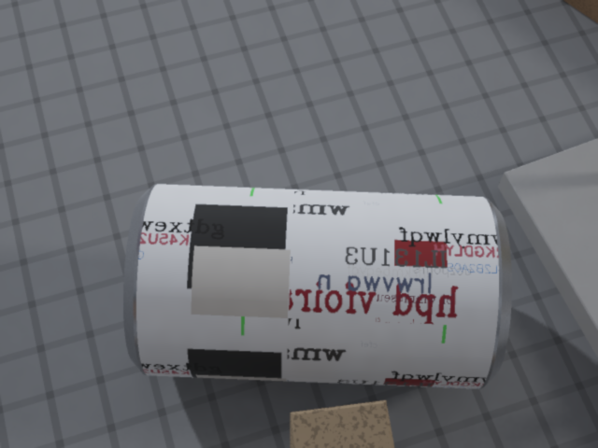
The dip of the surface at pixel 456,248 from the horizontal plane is 3 deg.
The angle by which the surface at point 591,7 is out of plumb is 0 deg.
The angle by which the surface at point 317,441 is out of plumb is 90 deg.
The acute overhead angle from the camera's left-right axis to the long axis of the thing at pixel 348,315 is 2 deg.
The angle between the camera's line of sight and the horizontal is 63 deg.
